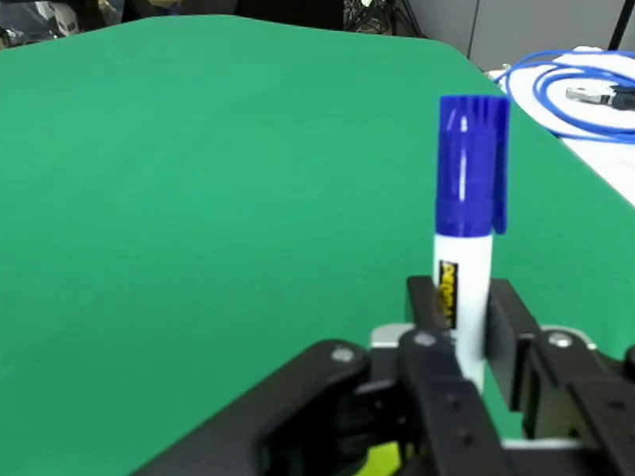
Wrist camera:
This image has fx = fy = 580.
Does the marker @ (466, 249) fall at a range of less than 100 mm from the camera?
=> No.
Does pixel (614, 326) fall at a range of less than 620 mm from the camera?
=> Yes.
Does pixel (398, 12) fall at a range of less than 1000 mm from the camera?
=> No.
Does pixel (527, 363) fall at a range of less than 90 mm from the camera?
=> No.
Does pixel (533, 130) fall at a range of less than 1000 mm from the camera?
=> Yes.
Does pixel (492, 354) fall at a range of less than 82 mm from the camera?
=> No.
